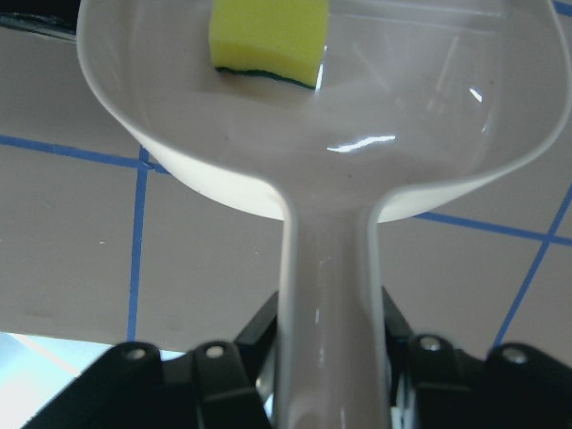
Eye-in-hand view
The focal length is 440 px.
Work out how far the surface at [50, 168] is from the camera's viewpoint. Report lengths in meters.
0.442 m.

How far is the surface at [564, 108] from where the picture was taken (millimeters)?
Maybe 195 mm.

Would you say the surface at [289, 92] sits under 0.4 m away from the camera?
yes

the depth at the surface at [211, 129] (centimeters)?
I'd estimate 23.6 cm.

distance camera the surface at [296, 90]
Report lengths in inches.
Close to 10.1 in.

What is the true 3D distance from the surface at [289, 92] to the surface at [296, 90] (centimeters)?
Best guess: 0.5 cm.

